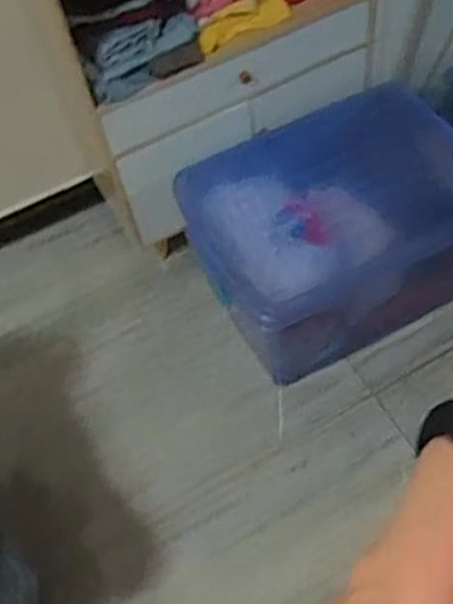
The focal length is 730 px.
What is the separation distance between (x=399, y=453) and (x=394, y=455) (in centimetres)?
1.0

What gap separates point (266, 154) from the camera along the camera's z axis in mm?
1429

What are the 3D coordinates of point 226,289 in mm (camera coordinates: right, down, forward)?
(2, -22, 1290)

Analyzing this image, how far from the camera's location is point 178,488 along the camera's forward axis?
1432 millimetres

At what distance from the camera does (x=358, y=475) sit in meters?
1.376

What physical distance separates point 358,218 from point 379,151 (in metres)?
0.139

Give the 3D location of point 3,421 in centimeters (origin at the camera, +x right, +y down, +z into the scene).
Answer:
(-48.7, 26.1, 164.3)

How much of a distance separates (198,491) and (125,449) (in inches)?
8.78

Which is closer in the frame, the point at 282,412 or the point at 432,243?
the point at 432,243

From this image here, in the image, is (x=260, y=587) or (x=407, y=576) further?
(x=260, y=587)

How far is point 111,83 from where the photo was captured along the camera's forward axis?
122.9 cm

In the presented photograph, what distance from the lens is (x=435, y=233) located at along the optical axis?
134.3cm

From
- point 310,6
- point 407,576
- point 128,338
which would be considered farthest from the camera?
point 128,338

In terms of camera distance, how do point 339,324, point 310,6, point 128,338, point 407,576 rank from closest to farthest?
point 407,576 → point 310,6 → point 339,324 → point 128,338

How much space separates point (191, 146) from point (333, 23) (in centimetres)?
35.2

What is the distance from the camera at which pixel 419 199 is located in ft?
4.428

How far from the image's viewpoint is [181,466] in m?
1.446

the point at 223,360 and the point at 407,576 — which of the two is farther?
the point at 223,360

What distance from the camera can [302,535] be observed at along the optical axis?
51.84 inches

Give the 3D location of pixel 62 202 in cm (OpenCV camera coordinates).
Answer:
(-38.2, -23.4, 171.9)

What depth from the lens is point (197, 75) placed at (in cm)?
128.0

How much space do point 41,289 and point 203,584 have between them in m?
0.832

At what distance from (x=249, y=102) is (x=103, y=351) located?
1.987 ft
